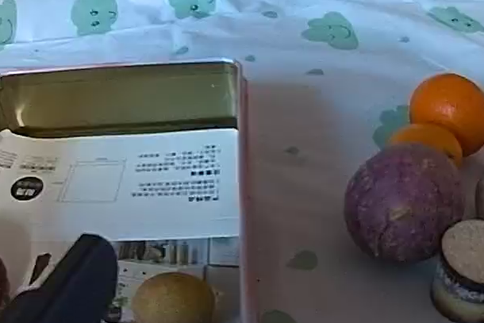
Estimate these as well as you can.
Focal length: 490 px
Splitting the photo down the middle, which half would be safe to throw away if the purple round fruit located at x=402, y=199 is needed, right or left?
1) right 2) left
2
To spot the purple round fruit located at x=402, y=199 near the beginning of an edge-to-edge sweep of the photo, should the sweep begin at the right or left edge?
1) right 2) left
1
